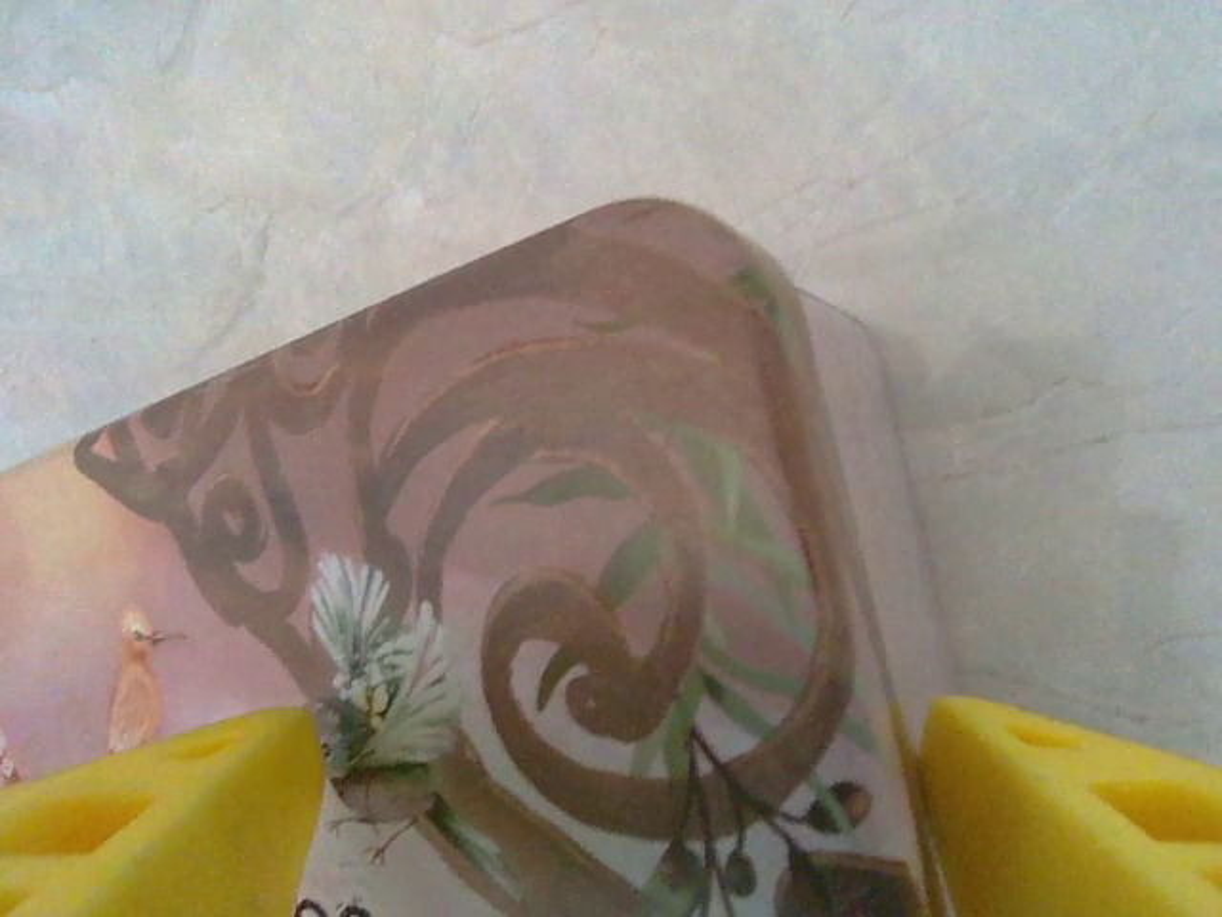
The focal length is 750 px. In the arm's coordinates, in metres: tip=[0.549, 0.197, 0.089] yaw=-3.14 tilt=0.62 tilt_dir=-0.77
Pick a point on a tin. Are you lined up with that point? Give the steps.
Tin: at (611, 516)
Where the gripper would land if it went straight down: (614, 744)
Offset right in the image ≈ 0.003 m
Offset up in the image ≈ 0.029 m
Image right, in the arm's axes = (cos(yaw), sin(yaw)) = (cos(-3.14), sin(-3.14)) = (-1.000, -0.002)
Image up, in the arm's axes = (-sin(yaw), cos(yaw)) = (0.002, -1.000)
Move = offset right * image right + offset up * image up = 0.003 * (-1.000, -0.002) + 0.029 * (0.002, -1.000) = (-0.003, -0.029) m
New position = tip + move = (0.549, 0.197) + (-0.003, -0.029) = (0.546, 0.168) m
Length of the move = sqrt((-0.003)^2 + (-0.029)^2) = 0.029 m
Lined up (within 0.02 m)? 0.029 >= 0.02, so no
